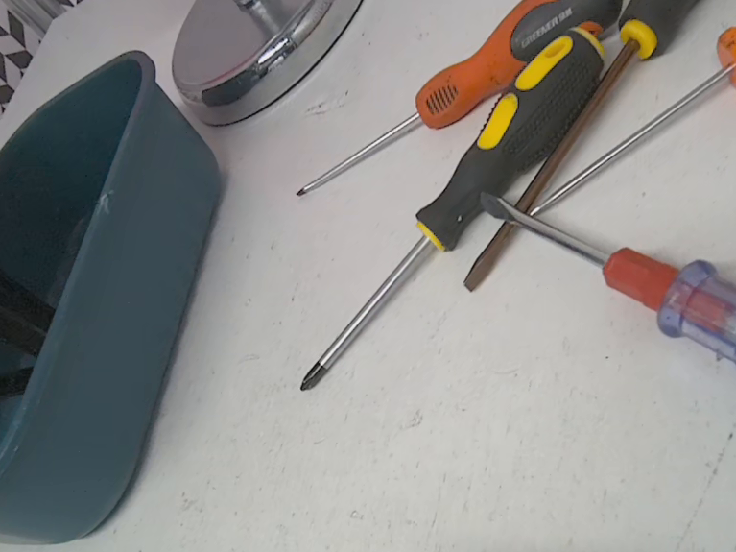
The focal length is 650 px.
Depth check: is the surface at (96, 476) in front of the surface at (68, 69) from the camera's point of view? yes
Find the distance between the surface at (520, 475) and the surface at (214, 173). ~9.3 inches
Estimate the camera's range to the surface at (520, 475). ~7.3 inches
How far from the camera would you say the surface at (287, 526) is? ~8.6 inches
